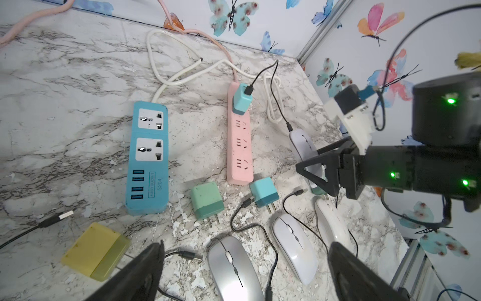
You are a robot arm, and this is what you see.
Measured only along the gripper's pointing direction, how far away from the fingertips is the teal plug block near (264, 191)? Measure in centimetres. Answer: 18.0 centimetres or so.
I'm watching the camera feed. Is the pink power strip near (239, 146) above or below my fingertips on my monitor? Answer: In the shot, the pink power strip near (239, 146) is above the fingertips.
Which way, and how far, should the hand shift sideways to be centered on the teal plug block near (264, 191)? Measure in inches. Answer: 1.6 inches right to line up with the teal plug block near (264, 191).
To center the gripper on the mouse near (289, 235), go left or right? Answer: Right, judging by the image.
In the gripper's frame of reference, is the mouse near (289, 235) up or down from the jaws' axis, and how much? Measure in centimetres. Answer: The up/down offset of the mouse near (289, 235) from the tool axis, in gripper coordinates, is 16.4 centimetres down.
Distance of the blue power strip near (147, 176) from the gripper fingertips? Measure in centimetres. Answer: Around 18.3 centimetres, I'd say.
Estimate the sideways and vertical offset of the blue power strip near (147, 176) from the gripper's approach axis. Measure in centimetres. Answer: To center the blue power strip near (147, 176) on the tool axis, the gripper moves 12.7 centimetres left and 3.9 centimetres down.
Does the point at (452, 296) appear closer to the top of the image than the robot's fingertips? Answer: No.
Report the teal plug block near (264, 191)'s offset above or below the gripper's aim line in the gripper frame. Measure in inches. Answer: The up/down offset of the teal plug block near (264, 191) from the tool axis, in the gripper's own frame, is 4.2 inches down.
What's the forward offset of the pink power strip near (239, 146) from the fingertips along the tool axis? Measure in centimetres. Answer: 22.9 centimetres.
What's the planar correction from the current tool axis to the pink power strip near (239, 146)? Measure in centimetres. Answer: The sideways and vertical offset from the gripper's axis to the pink power strip near (239, 146) is 0.6 centimetres left and 4.7 centimetres down.
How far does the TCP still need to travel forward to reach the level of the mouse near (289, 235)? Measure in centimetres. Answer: Estimated 14.0 centimetres.
